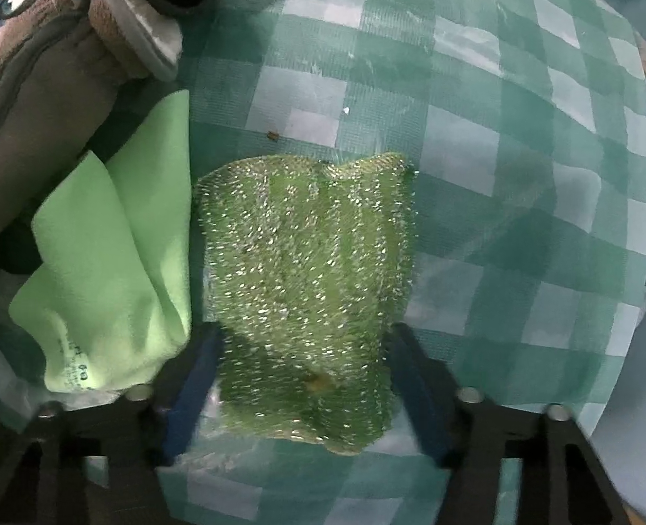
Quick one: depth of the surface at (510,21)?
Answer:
Maybe 11 centimeters.
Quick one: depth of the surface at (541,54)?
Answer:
Maybe 11 centimeters.
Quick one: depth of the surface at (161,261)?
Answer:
Maybe 11 centimeters.
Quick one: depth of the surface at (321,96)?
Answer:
Maybe 11 centimeters.
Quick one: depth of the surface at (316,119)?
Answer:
Maybe 11 centimeters.
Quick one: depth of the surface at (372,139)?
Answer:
Maybe 11 centimeters.
